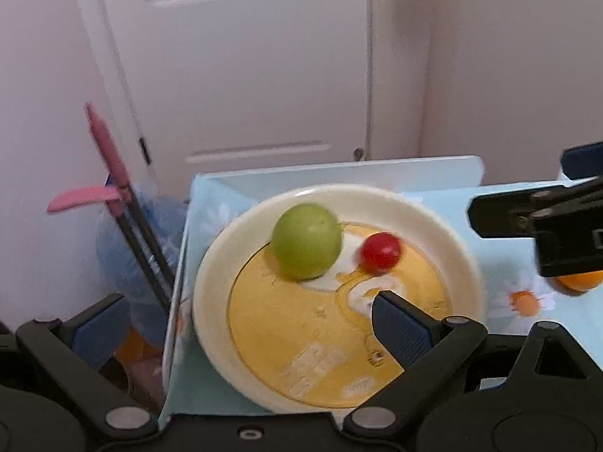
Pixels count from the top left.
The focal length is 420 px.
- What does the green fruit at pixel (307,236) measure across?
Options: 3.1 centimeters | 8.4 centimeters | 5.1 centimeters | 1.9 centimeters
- 5.1 centimeters
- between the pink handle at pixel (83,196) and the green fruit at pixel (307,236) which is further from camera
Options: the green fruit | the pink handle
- the pink handle
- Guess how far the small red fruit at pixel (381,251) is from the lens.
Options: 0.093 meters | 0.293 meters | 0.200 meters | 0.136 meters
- 0.293 meters
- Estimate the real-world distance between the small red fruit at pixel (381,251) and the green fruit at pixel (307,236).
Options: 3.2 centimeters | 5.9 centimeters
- 5.9 centimeters
